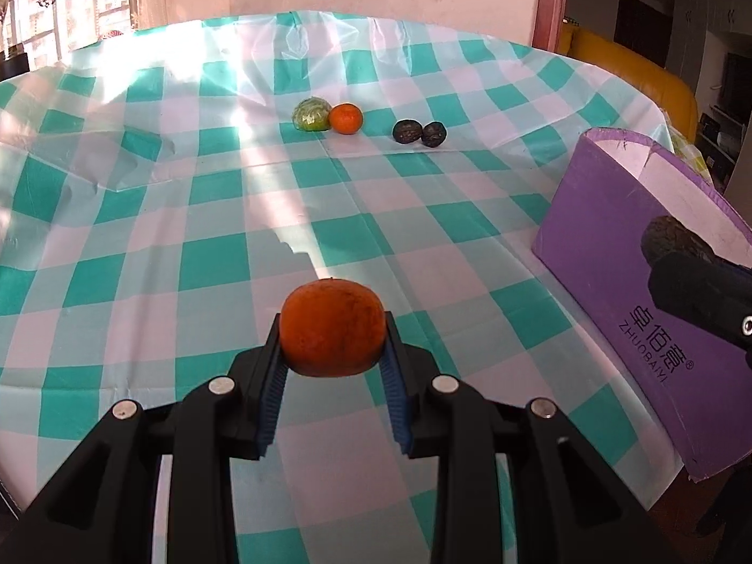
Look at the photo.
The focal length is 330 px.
I'd like the distance from the camera to the orange at (332, 321). (Unit: cm) Tell me briefly.
Close to 9 centimeters.

is the orange at (332, 321) thinner than 2 centimeters across
Answer yes or no.
No

